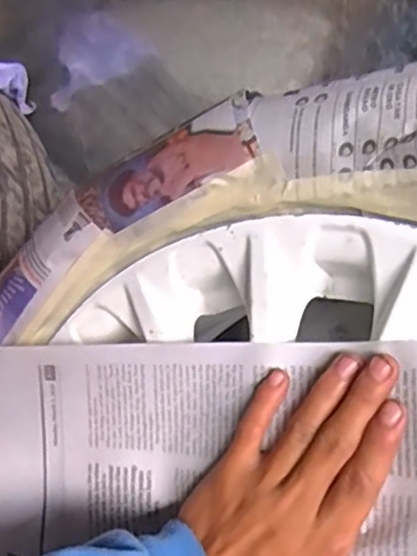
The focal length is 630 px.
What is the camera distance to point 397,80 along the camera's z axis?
1.024ft

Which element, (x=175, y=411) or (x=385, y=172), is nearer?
(x=385, y=172)

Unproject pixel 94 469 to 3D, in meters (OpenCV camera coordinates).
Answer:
(-0.070, 0.116, 0.374)

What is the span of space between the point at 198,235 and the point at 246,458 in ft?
0.418

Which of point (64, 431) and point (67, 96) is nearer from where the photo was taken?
point (64, 431)

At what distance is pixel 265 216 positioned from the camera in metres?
0.348

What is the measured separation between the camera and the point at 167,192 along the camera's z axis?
14.23 inches

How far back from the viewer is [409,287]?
1.015 feet

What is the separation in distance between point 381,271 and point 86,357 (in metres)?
0.176

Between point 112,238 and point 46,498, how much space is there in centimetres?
16.7

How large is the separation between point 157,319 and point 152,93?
1.048ft

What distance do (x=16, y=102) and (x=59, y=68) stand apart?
2.92 inches

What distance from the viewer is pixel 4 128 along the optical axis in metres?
0.593

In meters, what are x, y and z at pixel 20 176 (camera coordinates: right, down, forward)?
(-0.177, -0.096, 0.577)

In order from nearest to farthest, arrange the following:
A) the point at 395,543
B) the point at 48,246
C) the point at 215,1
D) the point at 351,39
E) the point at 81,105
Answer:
the point at 395,543 < the point at 48,246 < the point at 351,39 < the point at 215,1 < the point at 81,105

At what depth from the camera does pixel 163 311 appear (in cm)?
37.7

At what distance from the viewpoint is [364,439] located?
29.4 centimetres

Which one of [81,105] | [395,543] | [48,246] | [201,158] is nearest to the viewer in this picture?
[395,543]

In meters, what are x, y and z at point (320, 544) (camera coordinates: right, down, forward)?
(0.050, 0.122, 0.292)

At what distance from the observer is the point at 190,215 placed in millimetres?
363

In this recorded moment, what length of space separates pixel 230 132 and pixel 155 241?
7.9 centimetres

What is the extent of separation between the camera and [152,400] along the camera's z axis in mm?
364

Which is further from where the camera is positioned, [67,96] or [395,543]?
[67,96]
